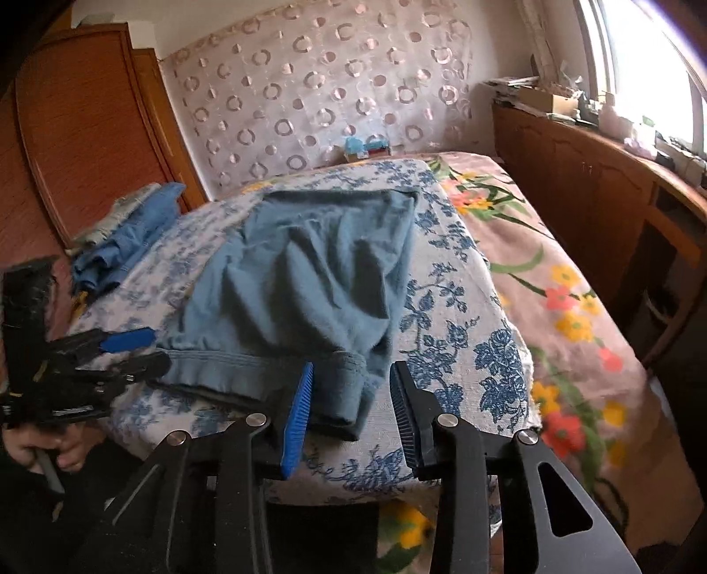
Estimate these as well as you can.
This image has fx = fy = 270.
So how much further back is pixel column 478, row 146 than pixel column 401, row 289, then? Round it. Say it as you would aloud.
One hundred forty-three centimetres
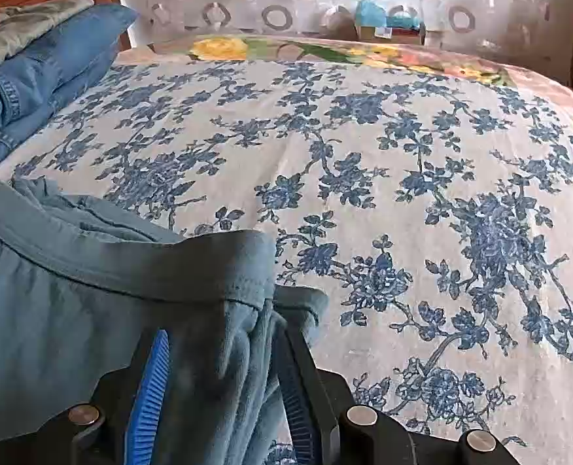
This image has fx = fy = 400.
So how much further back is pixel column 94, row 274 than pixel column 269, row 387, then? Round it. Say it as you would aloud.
Three centimetres
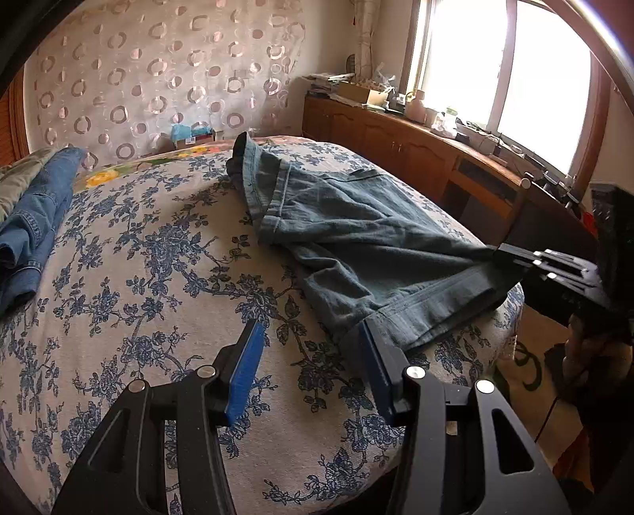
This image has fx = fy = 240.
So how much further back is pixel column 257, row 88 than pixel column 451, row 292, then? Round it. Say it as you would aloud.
One hundred thirty-five centimetres
